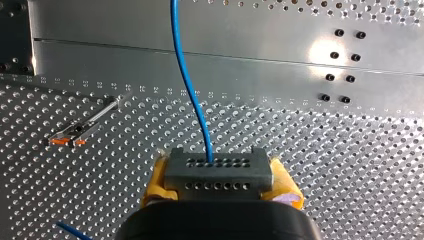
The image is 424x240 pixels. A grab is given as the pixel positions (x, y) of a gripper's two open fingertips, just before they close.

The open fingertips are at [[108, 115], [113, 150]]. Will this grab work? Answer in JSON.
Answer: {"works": false, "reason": "misses"}

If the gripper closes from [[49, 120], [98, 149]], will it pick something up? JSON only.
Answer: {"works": true}

